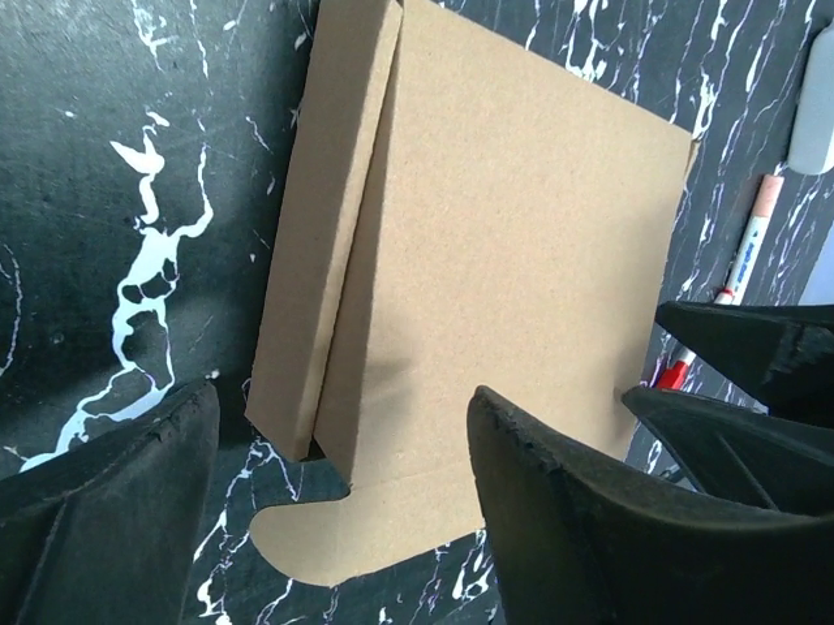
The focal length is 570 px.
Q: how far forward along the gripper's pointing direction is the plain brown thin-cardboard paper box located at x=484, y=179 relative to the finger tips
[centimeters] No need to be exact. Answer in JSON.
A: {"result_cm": 5}
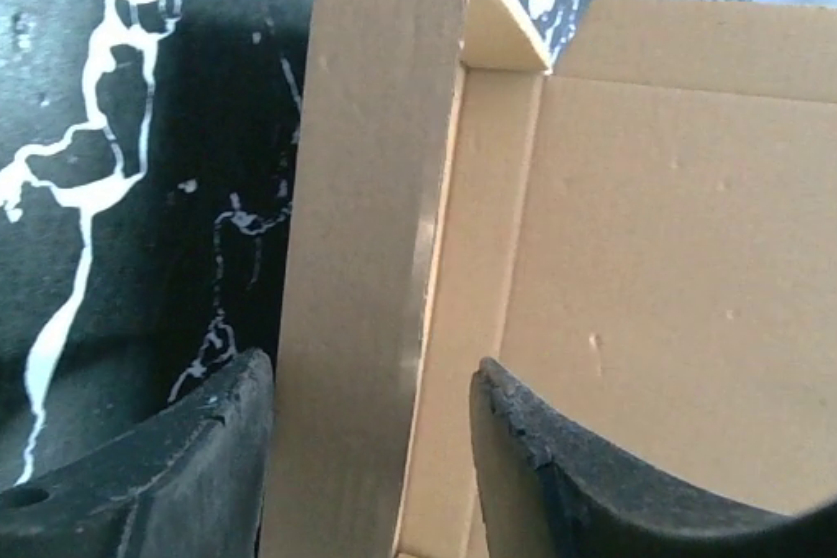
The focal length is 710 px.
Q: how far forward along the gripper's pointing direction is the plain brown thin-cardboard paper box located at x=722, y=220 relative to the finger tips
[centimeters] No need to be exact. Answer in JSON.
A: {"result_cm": 6}
